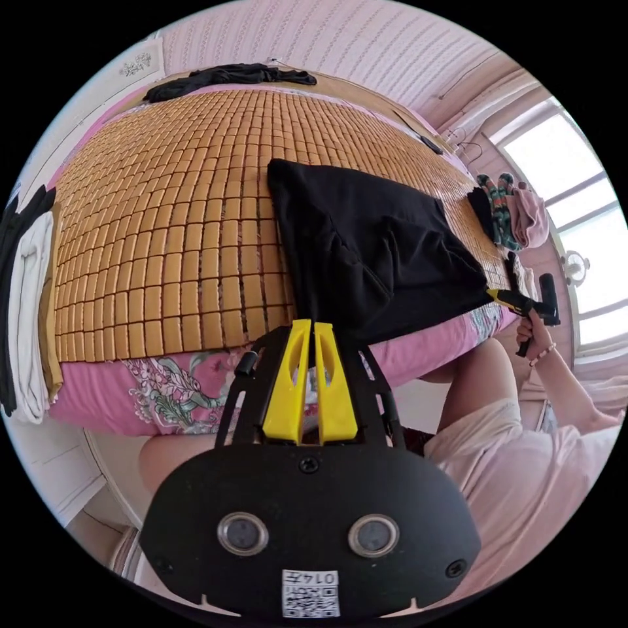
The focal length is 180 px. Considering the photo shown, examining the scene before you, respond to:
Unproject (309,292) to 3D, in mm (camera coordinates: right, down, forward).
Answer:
(-8, -30, 189)

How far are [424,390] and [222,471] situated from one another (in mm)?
1111

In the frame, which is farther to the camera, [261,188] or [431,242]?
[431,242]

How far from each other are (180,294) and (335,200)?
238 mm

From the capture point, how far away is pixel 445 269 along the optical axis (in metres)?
0.278

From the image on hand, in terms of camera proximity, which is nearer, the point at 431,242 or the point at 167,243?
the point at 167,243

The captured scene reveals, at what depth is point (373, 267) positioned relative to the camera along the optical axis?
22.3 centimetres

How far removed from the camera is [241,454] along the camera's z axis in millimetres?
46

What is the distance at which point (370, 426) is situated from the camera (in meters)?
0.061

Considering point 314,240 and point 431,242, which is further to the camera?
point 431,242

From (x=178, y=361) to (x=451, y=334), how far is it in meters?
0.408

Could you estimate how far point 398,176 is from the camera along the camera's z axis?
33.6 cm

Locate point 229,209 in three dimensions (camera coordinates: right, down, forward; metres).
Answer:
(-0.107, -0.135, 0.185)

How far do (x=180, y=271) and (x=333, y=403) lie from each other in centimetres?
19.9

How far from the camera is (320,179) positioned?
234mm

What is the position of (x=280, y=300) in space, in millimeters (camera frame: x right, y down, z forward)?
(-39, -21, 191)

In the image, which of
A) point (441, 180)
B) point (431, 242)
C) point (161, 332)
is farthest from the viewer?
point (441, 180)

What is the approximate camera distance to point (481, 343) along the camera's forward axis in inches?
14.90

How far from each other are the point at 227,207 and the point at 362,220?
0.621ft

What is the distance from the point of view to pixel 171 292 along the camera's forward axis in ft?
0.507

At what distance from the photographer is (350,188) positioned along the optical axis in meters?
0.249

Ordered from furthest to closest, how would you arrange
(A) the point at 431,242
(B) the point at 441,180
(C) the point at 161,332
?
(B) the point at 441,180, (A) the point at 431,242, (C) the point at 161,332

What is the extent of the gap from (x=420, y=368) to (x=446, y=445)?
6.65 inches
